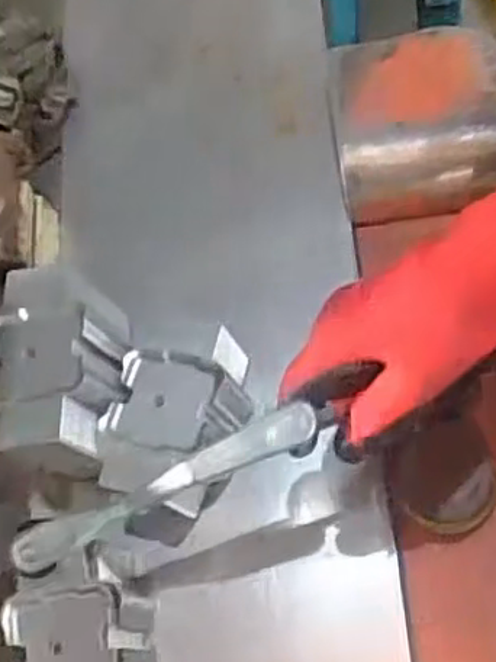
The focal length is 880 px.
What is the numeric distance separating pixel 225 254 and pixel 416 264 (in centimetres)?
24.8

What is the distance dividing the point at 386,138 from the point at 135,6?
0.792 ft

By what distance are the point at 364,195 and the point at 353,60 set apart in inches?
3.81

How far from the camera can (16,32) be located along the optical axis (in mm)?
665

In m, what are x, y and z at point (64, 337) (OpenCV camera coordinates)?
(-0.097, 0.003, 0.498)

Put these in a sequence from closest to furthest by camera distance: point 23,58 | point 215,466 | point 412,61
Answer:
point 215,466
point 412,61
point 23,58

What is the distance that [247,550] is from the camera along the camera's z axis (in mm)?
519

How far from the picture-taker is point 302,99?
0.626 metres

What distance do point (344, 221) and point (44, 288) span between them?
0.200m

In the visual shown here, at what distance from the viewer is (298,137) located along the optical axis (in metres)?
0.617

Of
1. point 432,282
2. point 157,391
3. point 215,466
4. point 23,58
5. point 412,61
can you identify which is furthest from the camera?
point 23,58

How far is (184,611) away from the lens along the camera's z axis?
0.514m

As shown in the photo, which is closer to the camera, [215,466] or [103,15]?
[215,466]

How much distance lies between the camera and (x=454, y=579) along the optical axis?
19.74 inches

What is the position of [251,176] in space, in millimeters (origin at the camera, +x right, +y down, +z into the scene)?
(4, -108, 614)

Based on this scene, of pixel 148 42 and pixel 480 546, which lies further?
pixel 148 42

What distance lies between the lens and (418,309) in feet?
1.186

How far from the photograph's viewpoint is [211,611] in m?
0.512

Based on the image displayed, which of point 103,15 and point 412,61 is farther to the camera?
point 103,15

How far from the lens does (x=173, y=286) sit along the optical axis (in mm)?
592

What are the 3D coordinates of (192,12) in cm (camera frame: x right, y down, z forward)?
(-4.1, -24.4, 67.9)

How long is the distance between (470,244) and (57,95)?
398 millimetres

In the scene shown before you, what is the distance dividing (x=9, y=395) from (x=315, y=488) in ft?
0.580
